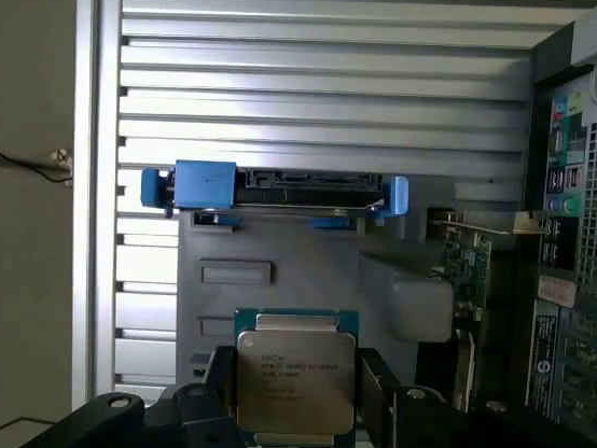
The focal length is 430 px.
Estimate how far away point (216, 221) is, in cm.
32.2
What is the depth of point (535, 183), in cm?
31.0
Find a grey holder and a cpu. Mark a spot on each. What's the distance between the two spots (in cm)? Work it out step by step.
Grey holder: pixel (273, 262), depth ~ 33.2 cm
Cpu: pixel (294, 380), depth ~ 13.6 cm
Offset in the image plane ~ 2.8 cm
Depth offset = 33.2 - 13.6 = 19.6 cm
Total distance = sqrt(offset in the image plane**2 + depth offset**2) = sqrt(2.8**2 + 19.6**2) = 19.8 cm
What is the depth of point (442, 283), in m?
0.20
